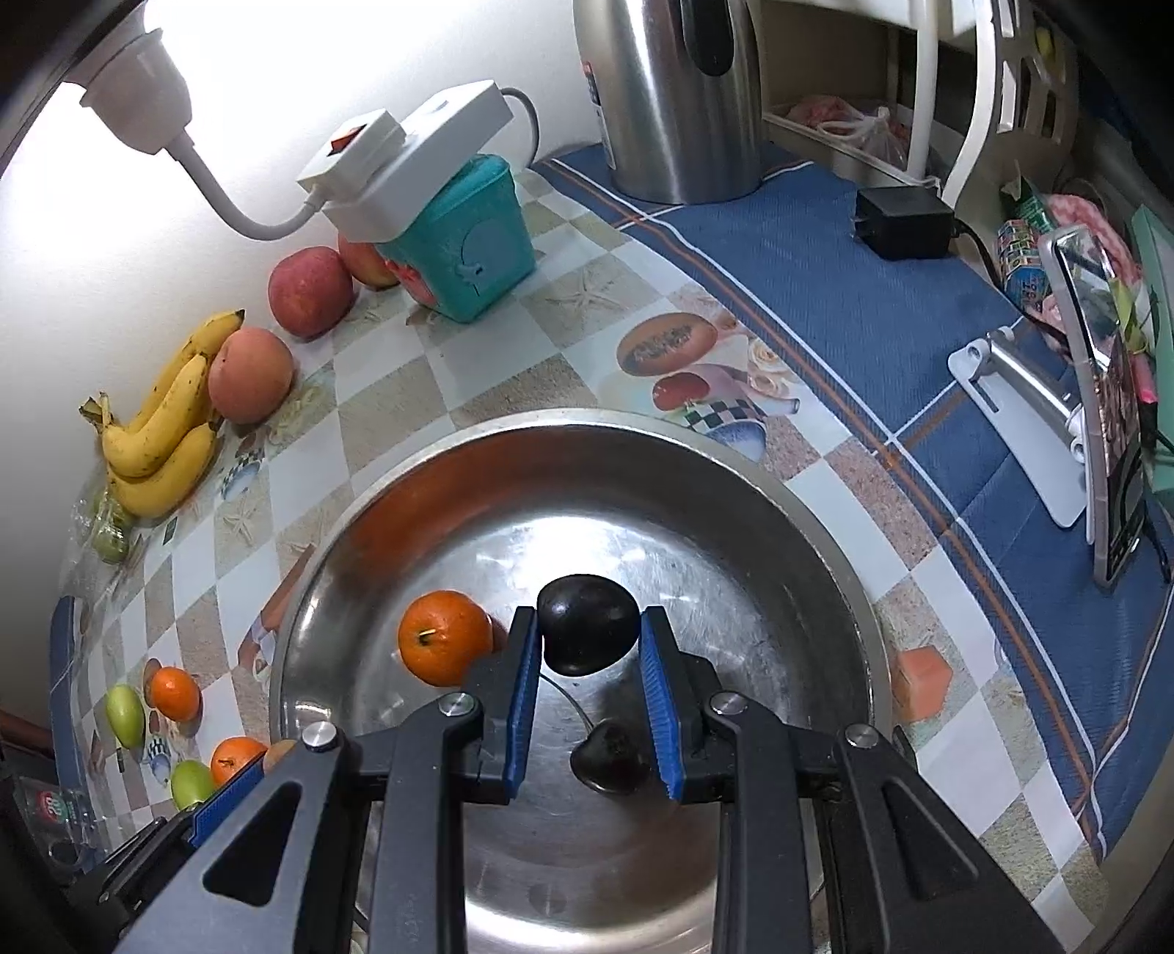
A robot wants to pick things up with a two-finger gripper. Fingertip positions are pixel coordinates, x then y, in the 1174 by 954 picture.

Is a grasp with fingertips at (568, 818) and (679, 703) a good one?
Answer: Yes

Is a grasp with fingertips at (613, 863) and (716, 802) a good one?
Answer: No

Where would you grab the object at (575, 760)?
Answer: [[569, 713], [664, 801]]

